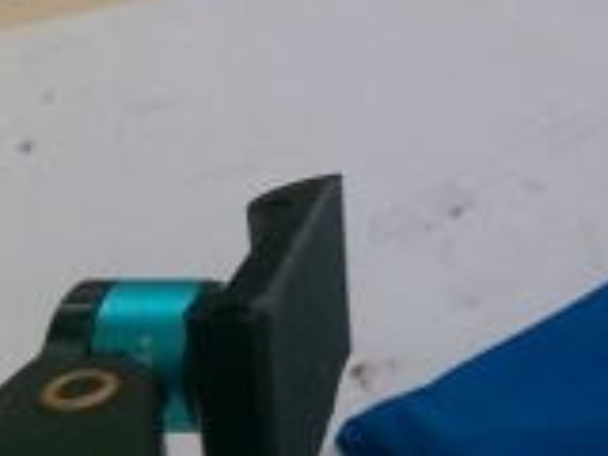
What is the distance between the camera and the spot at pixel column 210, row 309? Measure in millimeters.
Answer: Approximately 80 millimeters.
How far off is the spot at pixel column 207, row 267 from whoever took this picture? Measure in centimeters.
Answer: Approximately 25.1 centimeters.
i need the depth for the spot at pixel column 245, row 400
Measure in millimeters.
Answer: Approximately 79 millimeters.
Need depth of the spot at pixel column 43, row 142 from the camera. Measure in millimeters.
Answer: Approximately 310 millimeters.
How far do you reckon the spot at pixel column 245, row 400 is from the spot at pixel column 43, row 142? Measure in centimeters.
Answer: Approximately 25.0 centimeters.
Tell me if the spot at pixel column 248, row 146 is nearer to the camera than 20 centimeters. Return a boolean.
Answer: False
